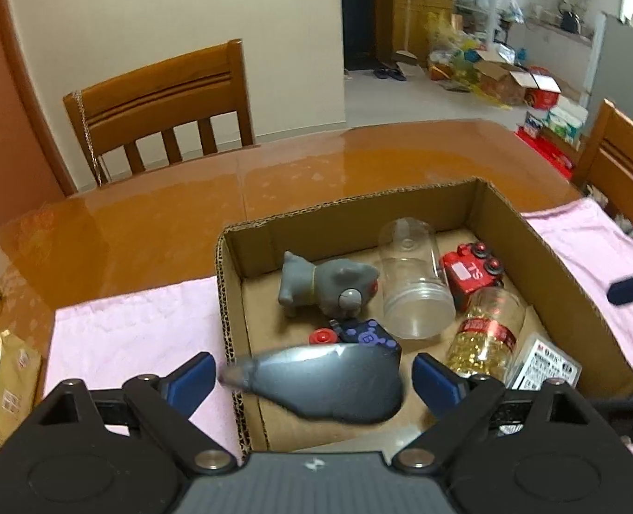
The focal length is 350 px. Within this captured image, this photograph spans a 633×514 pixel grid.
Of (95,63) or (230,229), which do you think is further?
(95,63)

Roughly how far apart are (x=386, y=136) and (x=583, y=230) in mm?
320

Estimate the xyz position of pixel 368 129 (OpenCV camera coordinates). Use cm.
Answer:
(8.4, -20.8, 53.1)

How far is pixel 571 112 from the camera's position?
1.357m

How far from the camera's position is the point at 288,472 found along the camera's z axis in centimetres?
5.4

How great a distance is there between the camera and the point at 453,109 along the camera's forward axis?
2438 millimetres

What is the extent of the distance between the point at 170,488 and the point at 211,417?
0.206 m

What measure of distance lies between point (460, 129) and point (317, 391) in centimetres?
54.6

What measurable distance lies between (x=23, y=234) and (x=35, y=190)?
144.6 cm

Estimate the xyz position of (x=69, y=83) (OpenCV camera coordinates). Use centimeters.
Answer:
(-135.4, -98.4, 136.9)

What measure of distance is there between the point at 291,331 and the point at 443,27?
3.843m

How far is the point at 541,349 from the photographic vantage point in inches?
8.24

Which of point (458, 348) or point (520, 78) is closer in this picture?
point (458, 348)

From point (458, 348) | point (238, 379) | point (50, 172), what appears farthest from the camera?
point (50, 172)

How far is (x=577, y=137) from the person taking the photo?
130.7 centimetres

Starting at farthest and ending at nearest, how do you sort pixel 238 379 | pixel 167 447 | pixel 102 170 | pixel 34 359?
pixel 102 170 → pixel 34 359 → pixel 238 379 → pixel 167 447

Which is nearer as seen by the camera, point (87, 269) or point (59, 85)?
point (87, 269)

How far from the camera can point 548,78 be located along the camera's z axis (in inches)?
97.99

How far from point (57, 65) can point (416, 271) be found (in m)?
2.083

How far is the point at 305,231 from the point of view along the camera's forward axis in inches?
11.35

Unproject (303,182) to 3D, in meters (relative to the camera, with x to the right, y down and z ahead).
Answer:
(-0.016, -0.094, 0.429)

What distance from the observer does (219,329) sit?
283 millimetres

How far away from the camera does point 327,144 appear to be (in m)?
0.498
